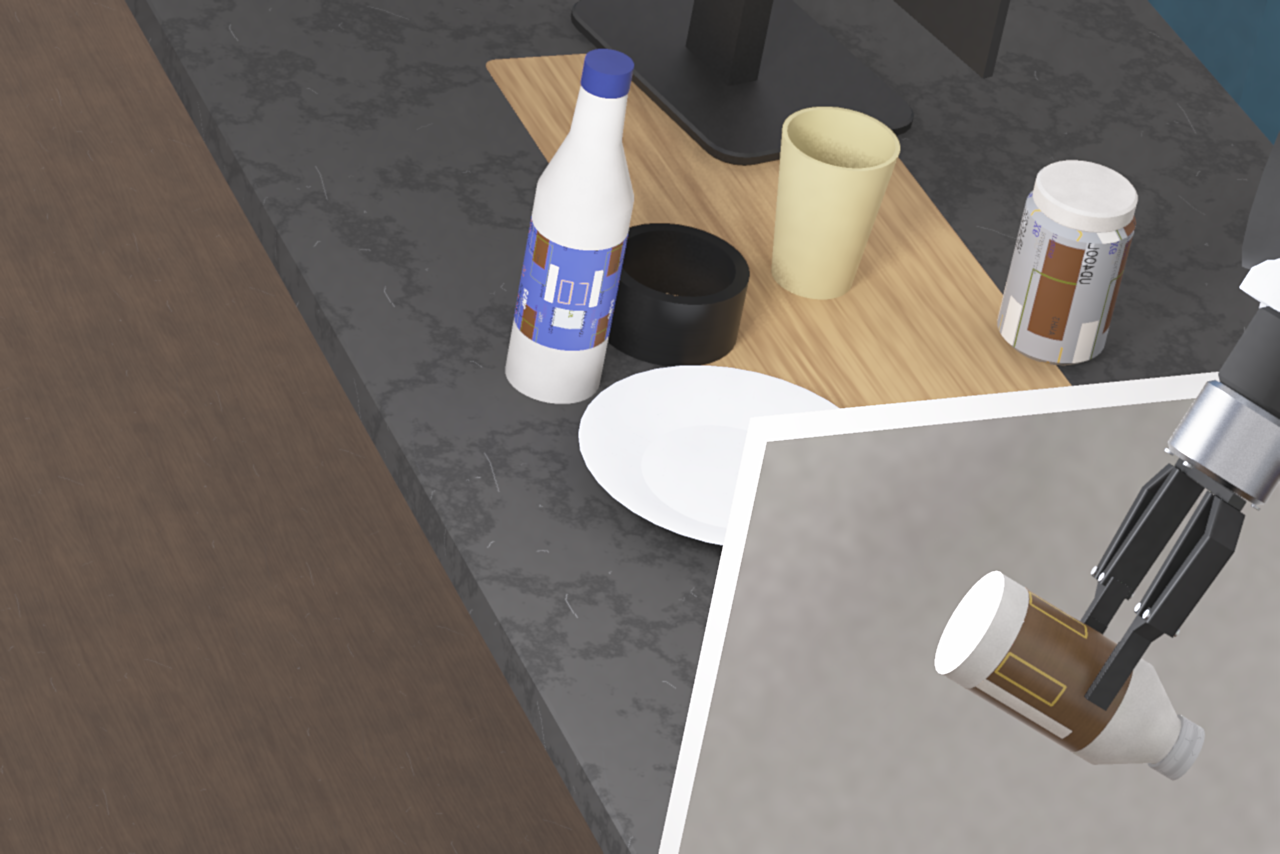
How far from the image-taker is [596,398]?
2.940 metres

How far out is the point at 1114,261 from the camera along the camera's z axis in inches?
120.09

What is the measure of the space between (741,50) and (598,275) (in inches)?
16.48

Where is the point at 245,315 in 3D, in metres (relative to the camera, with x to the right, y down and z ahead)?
(-0.364, -0.103, 4.393)

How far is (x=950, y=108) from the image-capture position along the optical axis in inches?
131.66

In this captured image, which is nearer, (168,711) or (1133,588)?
(1133,588)

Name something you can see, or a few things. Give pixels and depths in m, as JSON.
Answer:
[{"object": "cup", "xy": [828, 197], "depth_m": 3.057}]

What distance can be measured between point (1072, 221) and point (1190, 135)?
365 millimetres

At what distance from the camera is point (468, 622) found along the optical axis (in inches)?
159.99

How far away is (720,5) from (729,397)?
16.22 inches

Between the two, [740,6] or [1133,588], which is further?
[740,6]

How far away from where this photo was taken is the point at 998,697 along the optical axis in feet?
7.589

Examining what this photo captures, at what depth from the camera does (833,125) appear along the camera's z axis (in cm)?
310.8

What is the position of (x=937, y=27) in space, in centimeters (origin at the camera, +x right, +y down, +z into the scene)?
(19.5, -26.3, 312.4)

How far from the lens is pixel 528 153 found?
320.4 cm

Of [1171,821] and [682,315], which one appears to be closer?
[1171,821]

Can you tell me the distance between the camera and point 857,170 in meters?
3.044

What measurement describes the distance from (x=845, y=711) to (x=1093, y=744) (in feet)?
0.747
